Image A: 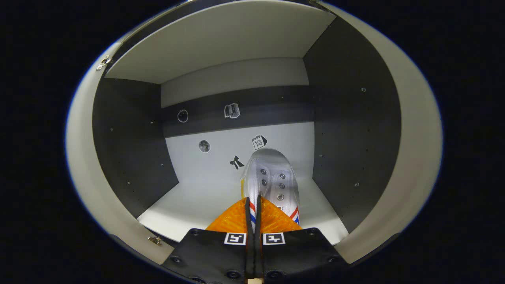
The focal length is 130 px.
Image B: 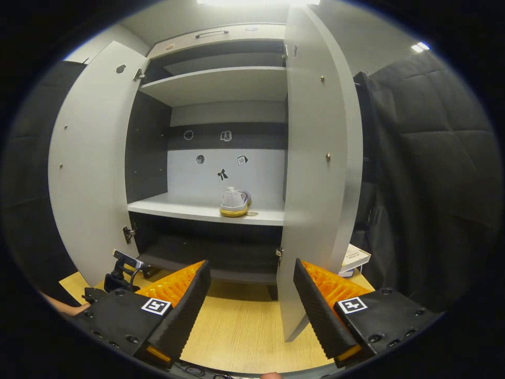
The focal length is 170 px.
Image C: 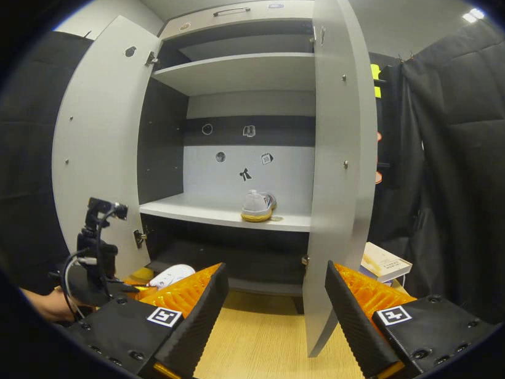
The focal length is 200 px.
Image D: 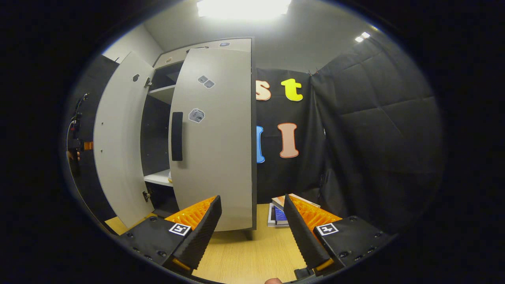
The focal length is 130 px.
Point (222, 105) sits 35.3 cm from the camera.
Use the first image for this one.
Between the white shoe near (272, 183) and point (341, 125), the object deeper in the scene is point (341, 125).
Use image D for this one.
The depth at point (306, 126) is 99.5 cm.
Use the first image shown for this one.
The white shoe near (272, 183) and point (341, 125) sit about 17.3 cm from each other.
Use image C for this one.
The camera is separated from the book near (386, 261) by 54.5 cm.
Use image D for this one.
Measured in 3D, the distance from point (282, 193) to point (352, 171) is 59.1 cm.
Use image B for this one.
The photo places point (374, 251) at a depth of 74.4 cm.
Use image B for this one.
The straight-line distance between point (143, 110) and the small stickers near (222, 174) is 42.3 cm.
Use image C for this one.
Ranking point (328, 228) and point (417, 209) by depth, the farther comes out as point (417, 209).
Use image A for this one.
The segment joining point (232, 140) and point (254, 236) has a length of 31.1 cm.
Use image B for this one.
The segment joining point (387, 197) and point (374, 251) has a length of 37.3 cm.
